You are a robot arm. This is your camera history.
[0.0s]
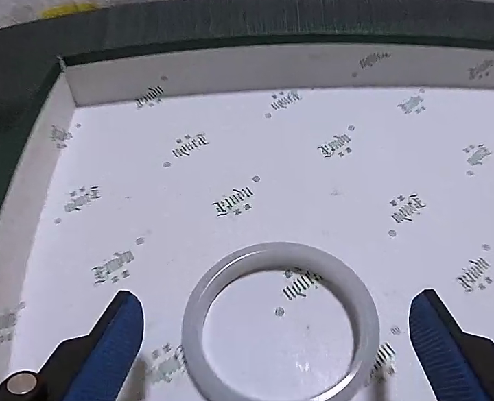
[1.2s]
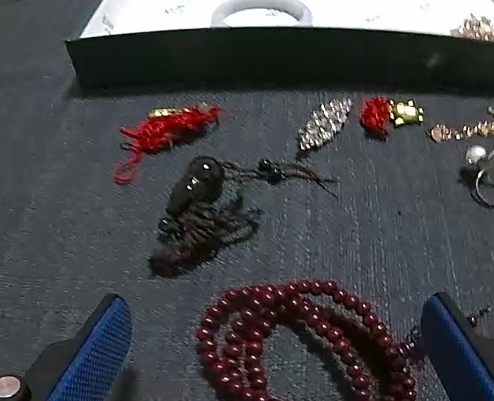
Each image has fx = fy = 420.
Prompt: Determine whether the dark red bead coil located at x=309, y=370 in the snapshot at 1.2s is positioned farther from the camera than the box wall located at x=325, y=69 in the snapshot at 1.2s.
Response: no

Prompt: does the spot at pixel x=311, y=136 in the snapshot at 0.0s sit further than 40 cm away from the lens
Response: no

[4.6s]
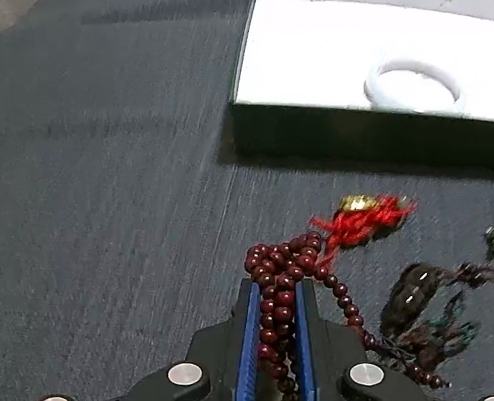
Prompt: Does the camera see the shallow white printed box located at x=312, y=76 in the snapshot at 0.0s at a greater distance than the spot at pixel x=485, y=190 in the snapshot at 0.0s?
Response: yes

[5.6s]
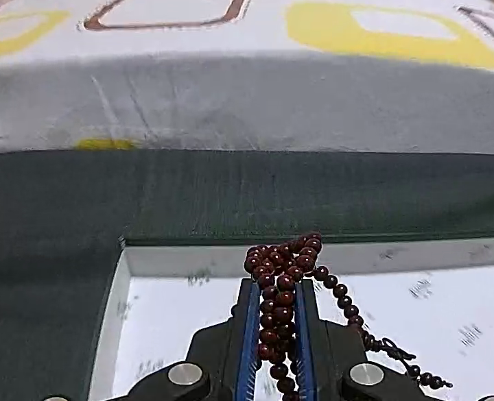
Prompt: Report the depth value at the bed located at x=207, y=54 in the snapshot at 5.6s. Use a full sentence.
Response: In camera coordinates, the bed located at x=207, y=54 in the snapshot at 5.6s has a depth of 40.1 cm.

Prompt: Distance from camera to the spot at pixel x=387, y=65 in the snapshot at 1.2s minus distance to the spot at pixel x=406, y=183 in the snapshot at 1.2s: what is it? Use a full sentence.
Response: With the spot at pixel x=406, y=183 in the snapshot at 1.2s set to zero depth, the spot at pixel x=387, y=65 in the snapshot at 1.2s sits at 3.4 cm.

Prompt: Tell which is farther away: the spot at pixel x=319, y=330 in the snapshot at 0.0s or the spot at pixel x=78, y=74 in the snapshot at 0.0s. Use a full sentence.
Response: Of the spot at pixel x=319, y=330 in the snapshot at 0.0s and the spot at pixel x=78, y=74 in the snapshot at 0.0s, the more distant from the viewpoint is the spot at pixel x=78, y=74 in the snapshot at 0.0s.

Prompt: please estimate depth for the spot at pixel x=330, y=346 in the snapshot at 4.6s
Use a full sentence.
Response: The distance from the camera to the spot at pixel x=330, y=346 in the snapshot at 4.6s comes out to 8.5 cm.

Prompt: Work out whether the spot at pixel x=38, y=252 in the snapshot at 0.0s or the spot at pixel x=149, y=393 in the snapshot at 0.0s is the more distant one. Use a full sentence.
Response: Comparing how far the spot at pixel x=38, y=252 in the snapshot at 0.0s and the spot at pixel x=149, y=393 in the snapshot at 0.0s are from the camera, the farther is the spot at pixel x=38, y=252 in the snapshot at 0.0s.

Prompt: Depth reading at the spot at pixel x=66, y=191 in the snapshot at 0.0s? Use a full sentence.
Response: From the look of it, the spot at pixel x=66, y=191 in the snapshot at 0.0s is 19.4 cm from the camera.

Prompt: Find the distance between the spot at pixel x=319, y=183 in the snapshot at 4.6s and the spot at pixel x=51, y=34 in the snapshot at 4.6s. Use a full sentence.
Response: The spot at pixel x=51, y=34 in the snapshot at 4.6s lies at a distance from the spot at pixel x=319, y=183 in the snapshot at 4.6s of about 29.2 cm.

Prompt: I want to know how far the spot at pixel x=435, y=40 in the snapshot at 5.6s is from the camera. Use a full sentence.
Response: From the look of it, the spot at pixel x=435, y=40 in the snapshot at 5.6s is 43.8 cm from the camera.

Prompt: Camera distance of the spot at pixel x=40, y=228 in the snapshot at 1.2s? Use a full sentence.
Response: Seen from the camera, the spot at pixel x=40, y=228 in the snapshot at 1.2s lies at a depth of 17.8 cm.

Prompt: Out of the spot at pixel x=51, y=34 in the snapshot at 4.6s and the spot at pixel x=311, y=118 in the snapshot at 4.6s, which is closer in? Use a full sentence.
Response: The spot at pixel x=51, y=34 in the snapshot at 4.6s and the spot at pixel x=311, y=118 in the snapshot at 4.6s differ in depth, and the closer of them is the spot at pixel x=311, y=118 in the snapshot at 4.6s.

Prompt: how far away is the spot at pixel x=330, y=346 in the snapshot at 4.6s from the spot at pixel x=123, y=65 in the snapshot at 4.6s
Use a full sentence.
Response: The spot at pixel x=330, y=346 in the snapshot at 4.6s lies at a distance from the spot at pixel x=123, y=65 in the snapshot at 4.6s of about 26.8 cm.

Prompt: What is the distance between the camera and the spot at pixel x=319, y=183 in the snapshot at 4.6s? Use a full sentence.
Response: The spot at pixel x=319, y=183 in the snapshot at 4.6s lies at roughly 21.1 cm from the camera.

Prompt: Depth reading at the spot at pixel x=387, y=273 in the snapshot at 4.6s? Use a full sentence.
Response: From the lens, the spot at pixel x=387, y=273 in the snapshot at 4.6s is about 17.6 cm away.

